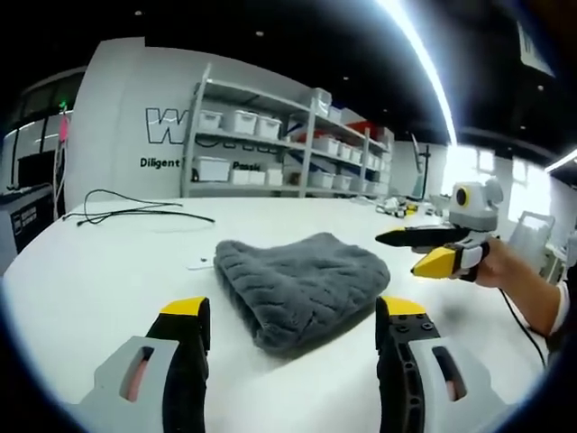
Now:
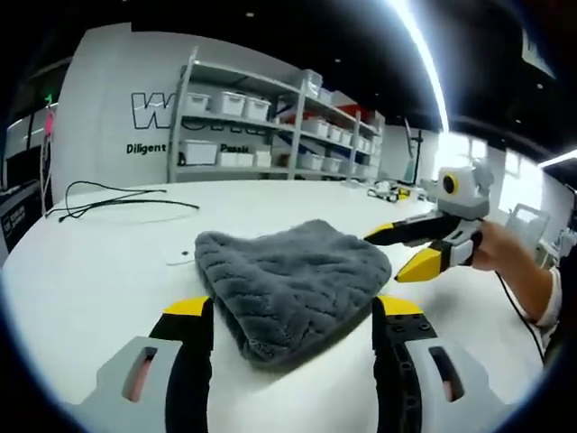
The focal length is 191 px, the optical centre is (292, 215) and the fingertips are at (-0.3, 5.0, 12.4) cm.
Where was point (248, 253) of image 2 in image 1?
[263, 259]
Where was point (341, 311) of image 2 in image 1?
[341, 306]
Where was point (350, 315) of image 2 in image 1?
[350, 311]
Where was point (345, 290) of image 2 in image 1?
[346, 289]
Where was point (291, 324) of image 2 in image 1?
[298, 312]
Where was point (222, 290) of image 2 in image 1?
[240, 285]
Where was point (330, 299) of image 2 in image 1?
[331, 294]
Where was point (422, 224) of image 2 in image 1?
[433, 231]
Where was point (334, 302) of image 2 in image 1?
[335, 298]
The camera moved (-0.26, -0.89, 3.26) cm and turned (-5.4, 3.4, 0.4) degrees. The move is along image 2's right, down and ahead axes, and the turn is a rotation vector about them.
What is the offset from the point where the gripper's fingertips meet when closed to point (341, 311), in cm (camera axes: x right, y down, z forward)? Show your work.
In image 1: (341, 306)
Lens distortion: large, but it has little effect on this depth
Corrected for the turn = (341, 306) rotated by (5.4, -3.4, -0.4) degrees = (328, 284)
Parallax in y = 284 − 311 = -27 px
Pixels from centre = 284 − 215 = 69 px
Depth = (focal length × move down − pixels from centre × move ahead) / parallax = (191 × (-0.89) − 69 × 3.26) / (-27) = (-169.99 − 224.94) / (-27) = -394.93 / (-27) = 14.6 cm
Right of the camera ≈ 4.2 cm
Down from the camera ≈ 8.3 cm
From the fingertips = (right, down, depth) − fingertips = (4.2, 8.3, 14.6) − (-0.3, 5.0, 12.4) = (4.5, 3.3, 2.2) cm
Between the fingers? no
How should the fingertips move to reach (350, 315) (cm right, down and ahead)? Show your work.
In image 1: (350, 311)
Lens distortion: large, but it has little effect on this depth
Corrected for the turn = (350, 311) rotated by (5.4, -3.4, -0.4) degrees = (336, 288)
Parallax in y = 288 − 315 = -27 px
Pixels from centre = 288 − 215 = 73 px
Depth = (focal length × move down − pixels from centre × move ahead) / parallax = (191 × (-0.89) − 73 × 3.26) / (-27) = (-169.99 − 237.98) / (-27) = -407.97 / (-27) = 15.1 cm
Right of the camera ≈ 5.3 cm
Down from the camera ≈ 9.1 cm
From the fingertips = (right, down, depth) − fingertips = (5.3, 9.1, 15.1) − (-0.3, 5.0, 12.4) = (5.6, 4.1, 2.7) cm
Between the fingers? no
